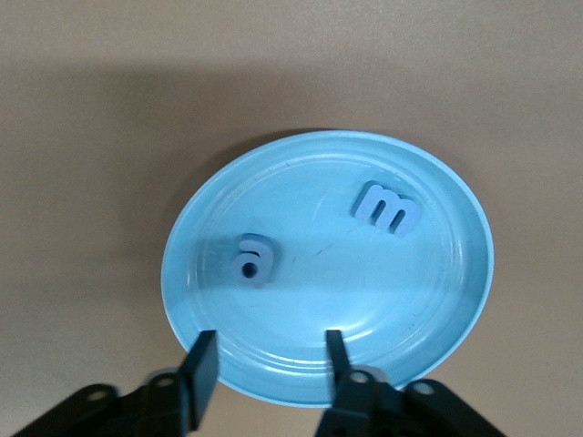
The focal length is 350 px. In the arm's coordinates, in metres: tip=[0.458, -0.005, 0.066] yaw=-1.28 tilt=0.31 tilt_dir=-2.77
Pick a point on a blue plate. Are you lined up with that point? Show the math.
Blue plate: at (402, 281)
Where the gripper would land: (272, 270)
Error right in the picture ≈ 0.085 m
Error up in the picture ≈ -0.012 m
Picture right, in the arm's axes = (cos(yaw), sin(yaw)) = (cos(-1.28), sin(-1.28)) = (0.287, -0.958)
Picture up, in the arm's axes = (-sin(yaw), cos(yaw)) = (0.958, 0.287)
Move = error right * picture right + error up * picture up = 0.085 * (0.287, -0.958) + (-0.012) * (0.958, 0.287) = (0.013, -0.085) m
New position = tip + move = (0.458, -0.005) + (0.013, -0.085) = (0.471, -0.090) m
Length of the move = sqrt(0.013^2 + (-0.085)^2) = 0.086 m
Lined up (within 0.02 m)? 0.086 >= 0.02, so no
